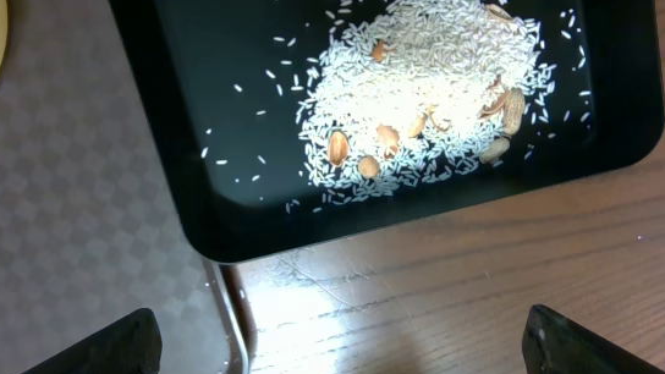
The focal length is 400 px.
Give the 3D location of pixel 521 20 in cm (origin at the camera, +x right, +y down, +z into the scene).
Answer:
(11.5, -10.1, 24.1)

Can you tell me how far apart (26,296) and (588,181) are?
38.4 centimetres

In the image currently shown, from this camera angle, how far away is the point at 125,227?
0.845 feet

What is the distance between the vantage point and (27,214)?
0.255m

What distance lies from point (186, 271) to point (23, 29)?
176 mm

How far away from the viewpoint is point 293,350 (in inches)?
10.82

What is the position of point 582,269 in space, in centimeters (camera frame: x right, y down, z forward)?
(17.3, 5.7, 27.0)

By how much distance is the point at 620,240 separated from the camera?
0.878ft

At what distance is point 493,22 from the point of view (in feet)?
0.789

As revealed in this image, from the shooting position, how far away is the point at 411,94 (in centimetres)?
24.6

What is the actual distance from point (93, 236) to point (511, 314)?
28.9 cm

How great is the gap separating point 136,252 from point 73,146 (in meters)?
0.077

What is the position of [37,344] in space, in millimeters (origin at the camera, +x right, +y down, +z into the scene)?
(-204, 108, 269)

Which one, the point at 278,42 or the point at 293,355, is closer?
the point at 278,42

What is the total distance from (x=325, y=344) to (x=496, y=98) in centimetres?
19.9

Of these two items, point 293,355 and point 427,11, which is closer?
point 427,11

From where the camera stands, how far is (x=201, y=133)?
249mm

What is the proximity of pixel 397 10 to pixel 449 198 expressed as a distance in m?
0.118

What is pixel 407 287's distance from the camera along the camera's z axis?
270mm

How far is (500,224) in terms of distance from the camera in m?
0.264

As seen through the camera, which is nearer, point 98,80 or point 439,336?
point 98,80
